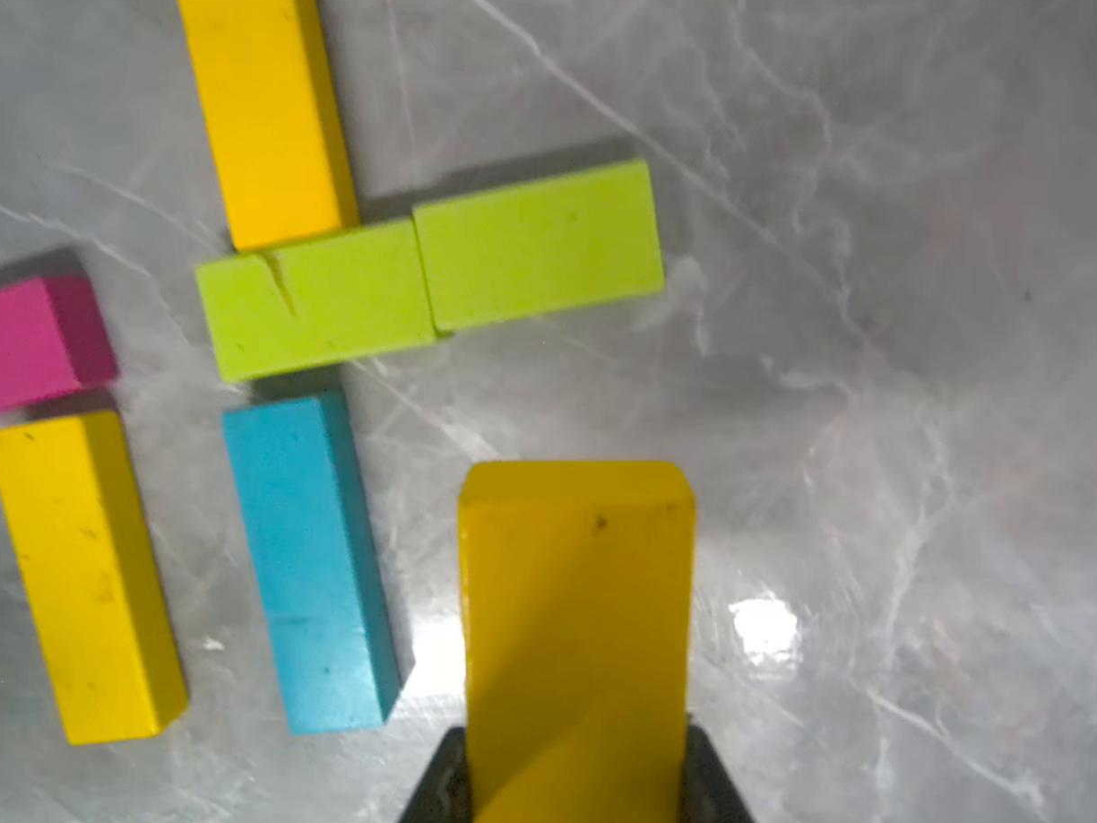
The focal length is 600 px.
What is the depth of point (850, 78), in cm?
15.5
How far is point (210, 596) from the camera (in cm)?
18.6
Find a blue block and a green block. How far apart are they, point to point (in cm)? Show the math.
Blue block: at (289, 444), depth ≈ 16.2 cm
Green block: at (546, 246), depth ≈ 15.1 cm
Difference in the image plane ≈ 8.3 cm
Depth difference = 16.2 − 15.1 = 1.1 cm
Distance = √(difference in the image plane² + depth difference²) = √(8.3² + 1.1²) = 8.4 cm
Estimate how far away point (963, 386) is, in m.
0.163
